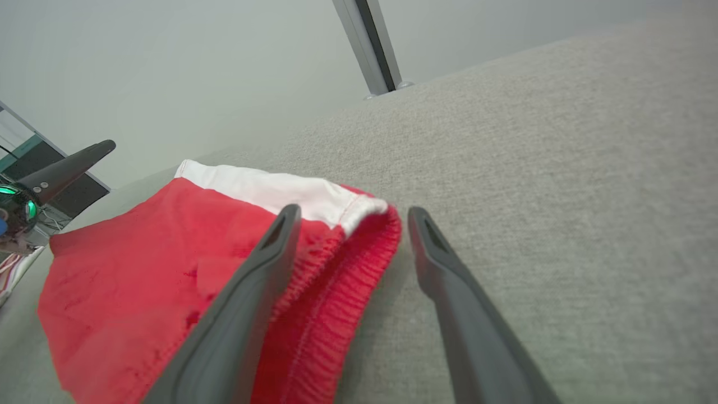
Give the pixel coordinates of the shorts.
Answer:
[141,269]

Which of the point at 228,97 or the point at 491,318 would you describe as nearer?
the point at 491,318

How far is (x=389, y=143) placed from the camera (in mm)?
201

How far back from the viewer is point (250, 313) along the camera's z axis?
0.217ft

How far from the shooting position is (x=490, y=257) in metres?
0.111

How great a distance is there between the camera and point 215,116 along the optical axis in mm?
674

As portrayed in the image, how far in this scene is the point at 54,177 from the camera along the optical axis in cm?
21.9

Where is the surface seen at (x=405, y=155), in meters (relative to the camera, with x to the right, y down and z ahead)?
(0.031, -0.029, 0.182)

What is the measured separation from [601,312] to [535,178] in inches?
2.55

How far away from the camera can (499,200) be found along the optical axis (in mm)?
129

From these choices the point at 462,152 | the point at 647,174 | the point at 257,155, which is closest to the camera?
the point at 647,174

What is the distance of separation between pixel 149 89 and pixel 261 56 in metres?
0.313

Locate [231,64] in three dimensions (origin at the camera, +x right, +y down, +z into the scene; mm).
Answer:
(-266, -283, 573)

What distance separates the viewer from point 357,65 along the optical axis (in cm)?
54.9

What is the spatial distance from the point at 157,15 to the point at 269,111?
27.1cm

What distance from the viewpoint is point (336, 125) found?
0.266 metres

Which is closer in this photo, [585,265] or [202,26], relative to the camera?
[585,265]

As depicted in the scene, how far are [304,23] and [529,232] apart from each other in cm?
54.5
